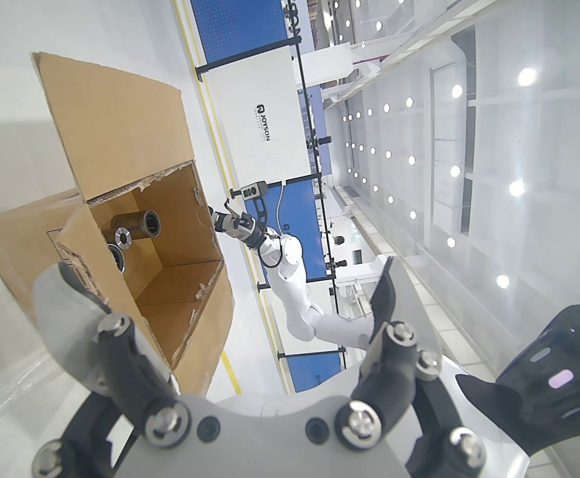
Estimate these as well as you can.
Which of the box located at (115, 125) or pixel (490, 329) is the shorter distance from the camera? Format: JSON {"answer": "box located at (115, 125)"}
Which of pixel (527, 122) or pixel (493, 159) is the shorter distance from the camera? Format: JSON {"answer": "pixel (527, 122)"}
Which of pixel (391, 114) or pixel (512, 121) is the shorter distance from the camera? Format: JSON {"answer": "pixel (512, 121)"}
